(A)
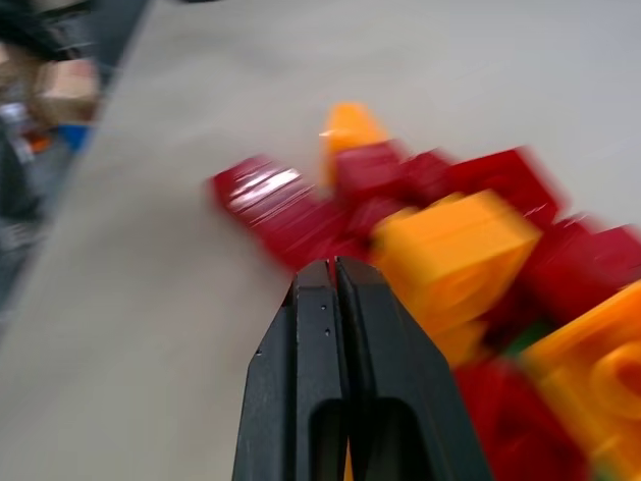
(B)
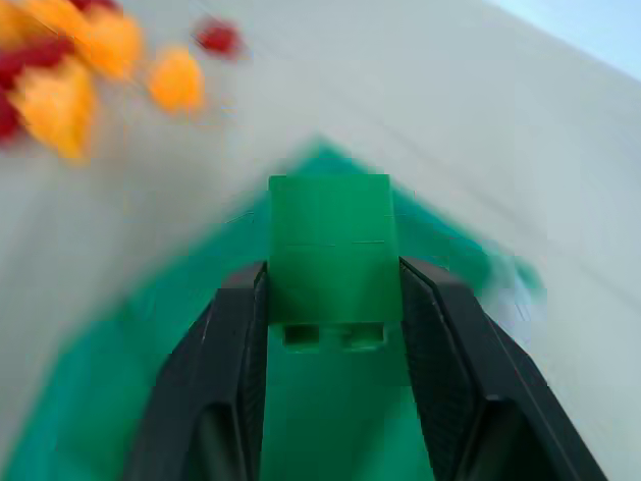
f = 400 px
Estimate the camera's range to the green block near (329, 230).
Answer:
9.4 cm
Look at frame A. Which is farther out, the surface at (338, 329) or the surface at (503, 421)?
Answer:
The surface at (503, 421)
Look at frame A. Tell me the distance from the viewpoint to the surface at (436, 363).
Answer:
6.5 cm
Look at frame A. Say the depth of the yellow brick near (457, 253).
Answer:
10.9 cm
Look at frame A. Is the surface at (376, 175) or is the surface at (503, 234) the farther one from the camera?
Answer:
The surface at (376, 175)
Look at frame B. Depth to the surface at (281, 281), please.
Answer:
9.0 cm
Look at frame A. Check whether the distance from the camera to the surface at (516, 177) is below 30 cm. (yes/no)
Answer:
Yes
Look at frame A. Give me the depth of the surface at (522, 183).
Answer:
15.4 cm
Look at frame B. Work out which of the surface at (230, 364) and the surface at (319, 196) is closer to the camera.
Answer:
The surface at (230, 364)
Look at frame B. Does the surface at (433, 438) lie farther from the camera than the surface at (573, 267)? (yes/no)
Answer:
No
